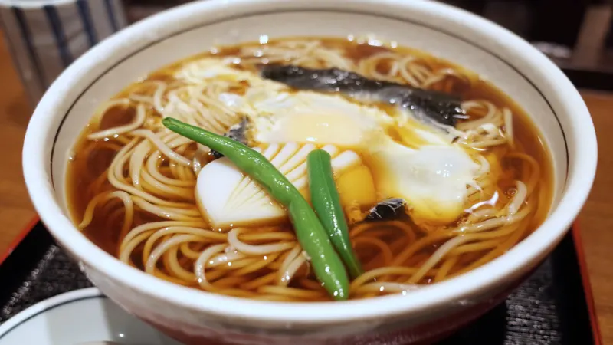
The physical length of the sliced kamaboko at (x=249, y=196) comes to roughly 6cm.
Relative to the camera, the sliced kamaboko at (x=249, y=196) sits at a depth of 29cm.
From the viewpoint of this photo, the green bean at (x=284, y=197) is 28cm away.
